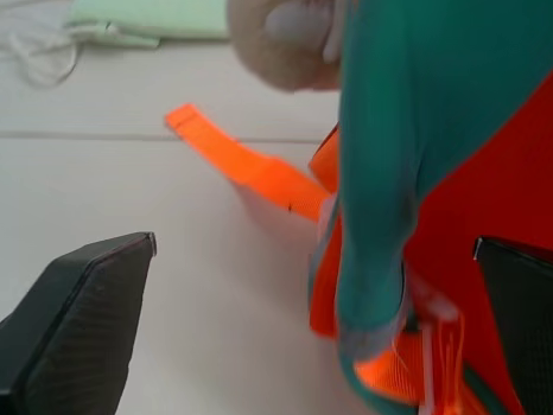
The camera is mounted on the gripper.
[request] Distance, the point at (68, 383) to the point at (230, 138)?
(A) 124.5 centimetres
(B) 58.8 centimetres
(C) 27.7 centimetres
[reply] C
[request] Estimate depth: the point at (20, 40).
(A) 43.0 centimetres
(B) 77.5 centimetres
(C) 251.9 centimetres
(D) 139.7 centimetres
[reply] A
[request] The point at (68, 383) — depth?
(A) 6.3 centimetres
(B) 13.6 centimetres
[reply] A
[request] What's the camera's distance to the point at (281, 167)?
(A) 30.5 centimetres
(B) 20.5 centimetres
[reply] A
